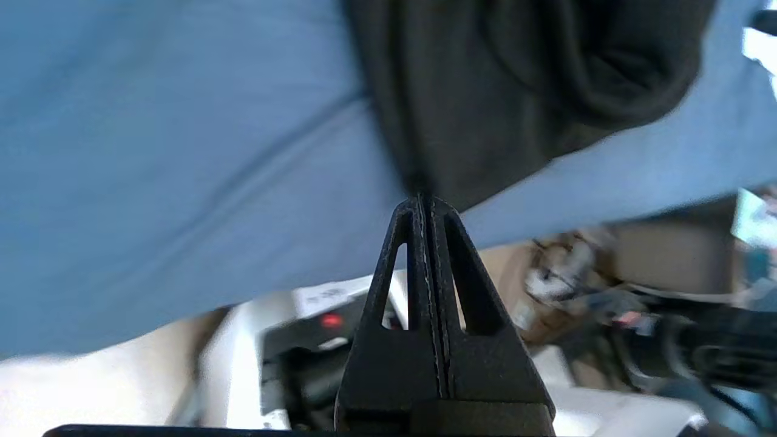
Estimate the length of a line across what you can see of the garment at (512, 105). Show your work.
Physical span: about 27.6 cm
Edges: (375, 105), (677, 105)
Apparent span = 677 - 375 = 302 px
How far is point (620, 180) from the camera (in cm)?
58.5
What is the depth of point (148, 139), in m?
0.275
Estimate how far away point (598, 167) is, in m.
0.549
